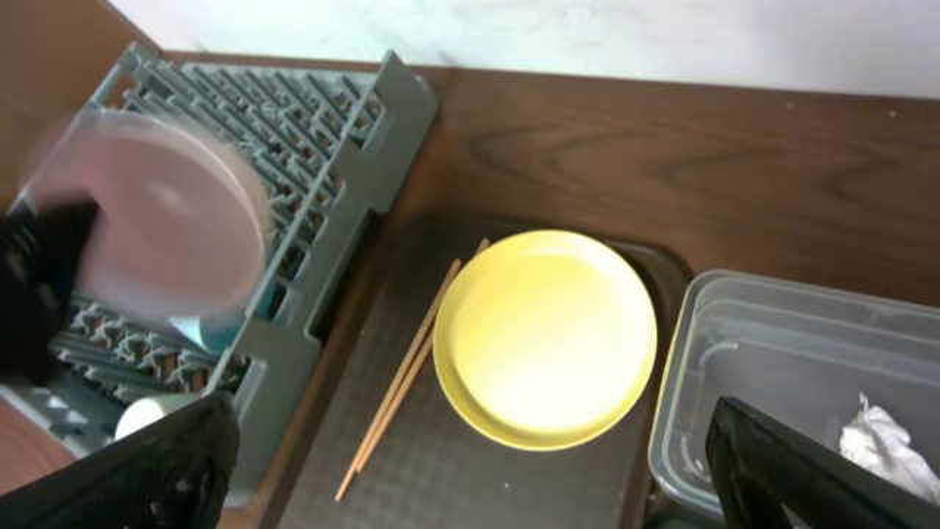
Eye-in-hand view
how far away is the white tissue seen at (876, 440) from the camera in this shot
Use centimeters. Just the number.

29.5

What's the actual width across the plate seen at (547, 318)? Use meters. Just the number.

0.185

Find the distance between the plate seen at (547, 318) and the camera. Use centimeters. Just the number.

41.6

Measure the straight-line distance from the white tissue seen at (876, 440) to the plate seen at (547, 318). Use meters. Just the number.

0.230

